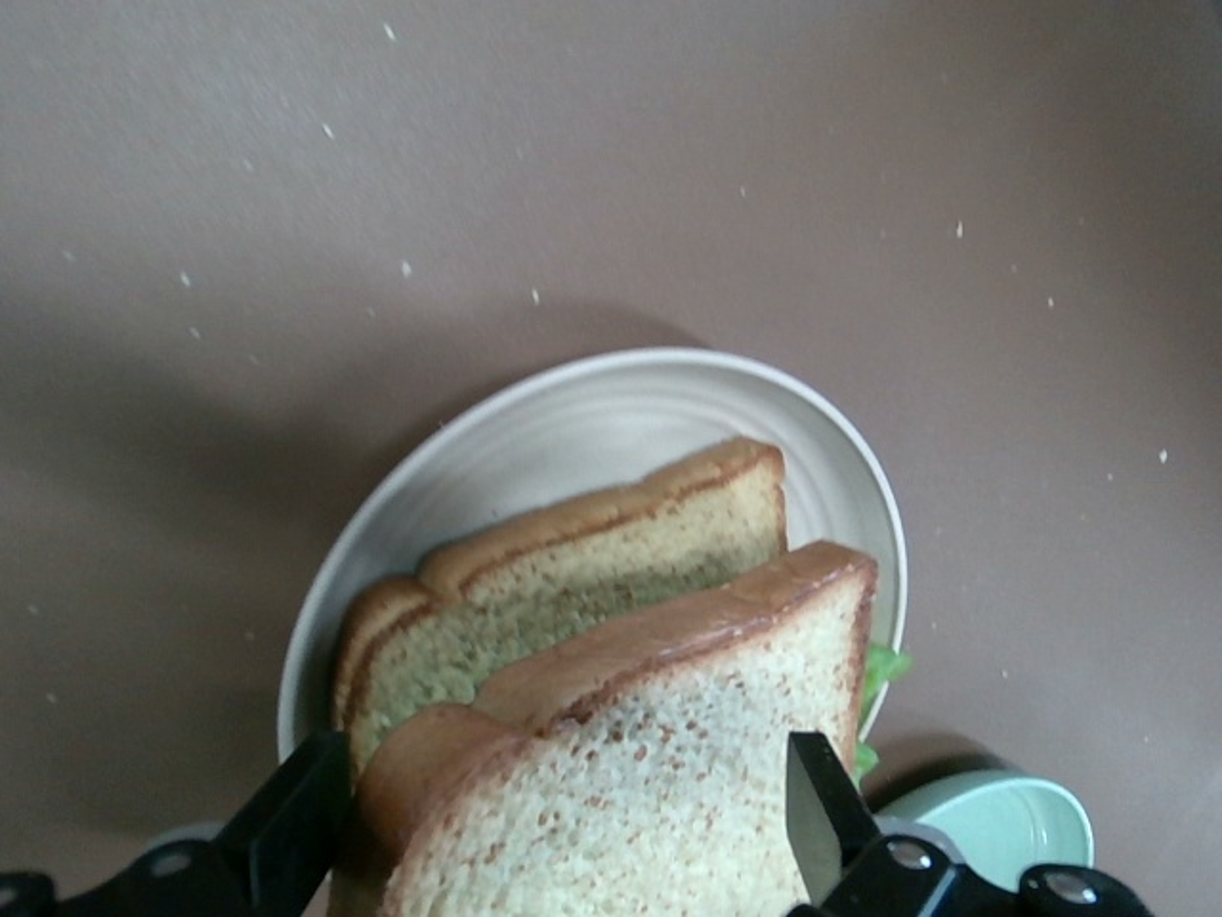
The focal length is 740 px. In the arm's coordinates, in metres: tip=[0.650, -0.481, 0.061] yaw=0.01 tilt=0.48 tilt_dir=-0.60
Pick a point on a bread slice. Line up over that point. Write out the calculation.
Bread slice: pixel (510, 591)
Going straight down, the gripper lands at: (571, 746)
Error right in the image: about 0.000 m
Error up in the image: about 0.016 m
Image right, in the arm's axes = (cos(yaw), sin(yaw)) = (cos(0.01), sin(0.01)) = (1.000, 0.010)
Image up, in the arm's axes = (-sin(yaw), cos(yaw)) = (-0.010, 1.000)
Move = error right * image right + error up * image up = 0.000 * (1.000, 0.010) + 0.016 * (-0.010, 1.000) = (0.000, 0.016) m
New position = tip + move = (0.650, -0.481) + (0.000, 0.016) = (0.650, -0.465) m
Length of the move = sqrt(0.000^2 + 0.016^2) = 0.016 m
Already lined up (within 0.02 m)? 0.016 < 0.02, so yes
